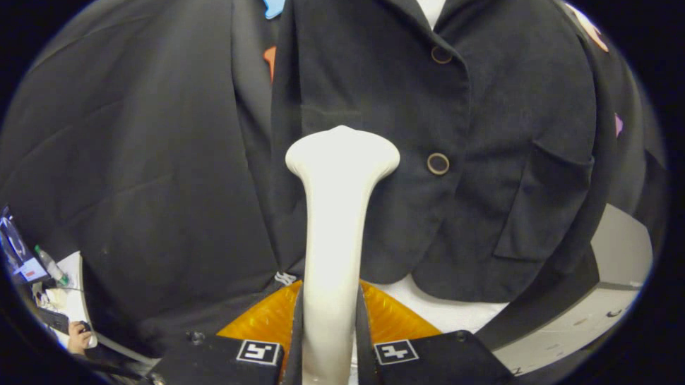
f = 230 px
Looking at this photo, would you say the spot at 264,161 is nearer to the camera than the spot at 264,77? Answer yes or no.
No

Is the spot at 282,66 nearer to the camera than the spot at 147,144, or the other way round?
The spot at 282,66

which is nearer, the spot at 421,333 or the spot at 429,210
The spot at 421,333

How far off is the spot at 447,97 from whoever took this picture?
17.6 cm

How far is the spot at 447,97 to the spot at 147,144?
81.6 cm

